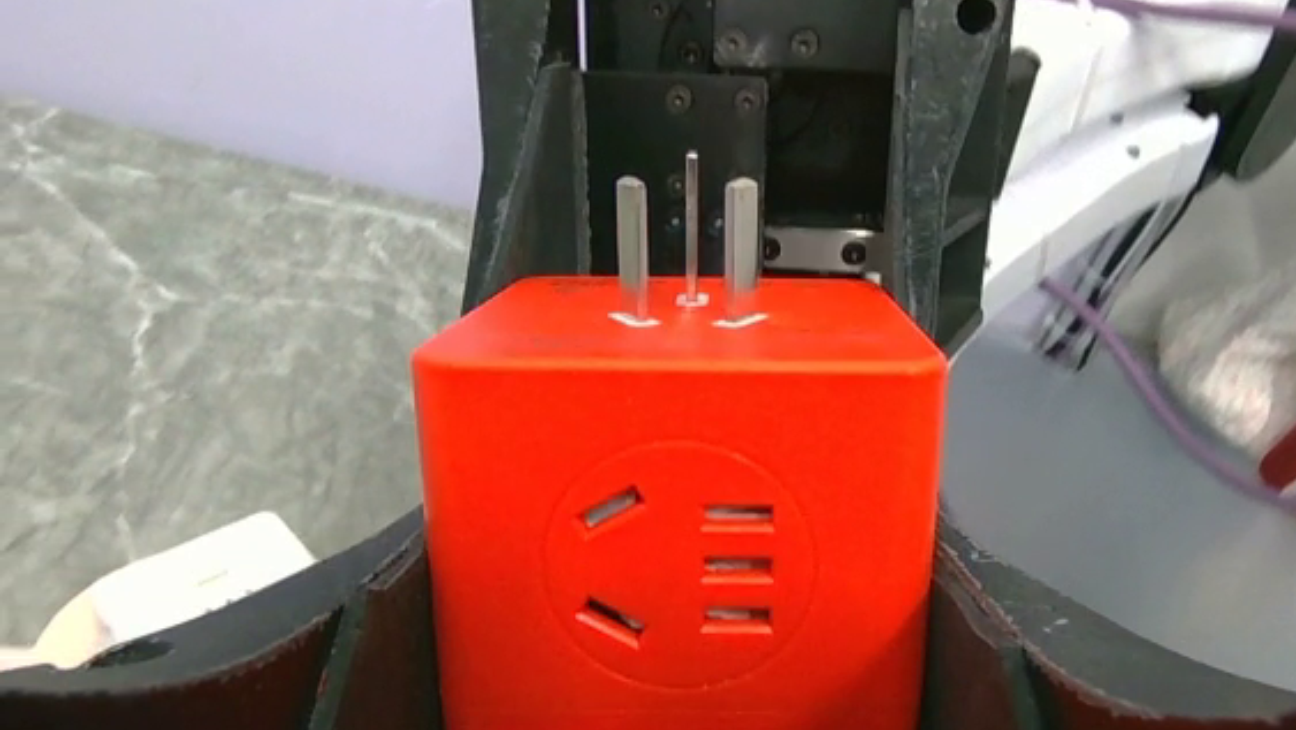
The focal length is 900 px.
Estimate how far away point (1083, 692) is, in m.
0.064
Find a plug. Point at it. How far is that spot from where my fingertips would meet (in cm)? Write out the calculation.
Where the fingertips would meet: pixel (697, 498), depth ≈ 14.9 cm
Plug: pixel (682, 470), depth ≈ 9.6 cm
Forward = object depth - fingertip depth = 9.6 - 14.9 = -5.3 cm
Right of the fingertips ≈ 0.0 cm
Down from the fingertips ≈ -0.9 cm
Straight-line distance = √(forward² + right² + down²) = √((-5.3)² + 0.0² + (-0.9)²) = 5.4 cm
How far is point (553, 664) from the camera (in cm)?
10.2
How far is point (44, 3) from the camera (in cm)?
61.3
